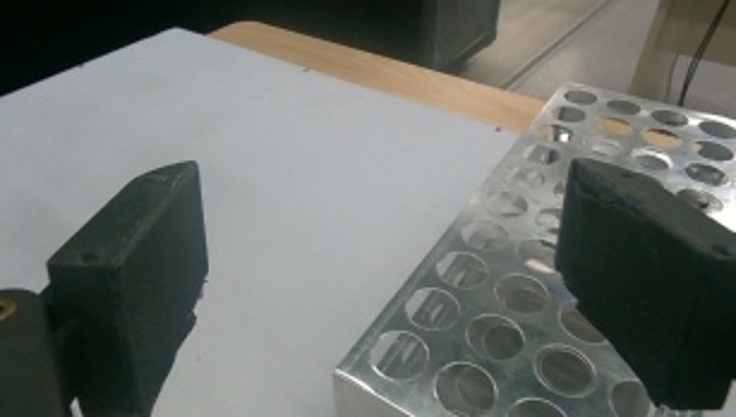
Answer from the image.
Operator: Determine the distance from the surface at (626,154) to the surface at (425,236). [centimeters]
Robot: 12 centimeters
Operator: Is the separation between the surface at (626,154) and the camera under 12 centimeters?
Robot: No
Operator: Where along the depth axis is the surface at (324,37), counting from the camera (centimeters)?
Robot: 146 centimeters
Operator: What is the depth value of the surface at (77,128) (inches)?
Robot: 17 inches
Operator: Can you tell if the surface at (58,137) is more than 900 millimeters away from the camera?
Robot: No
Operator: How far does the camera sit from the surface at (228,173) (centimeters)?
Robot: 38 centimeters
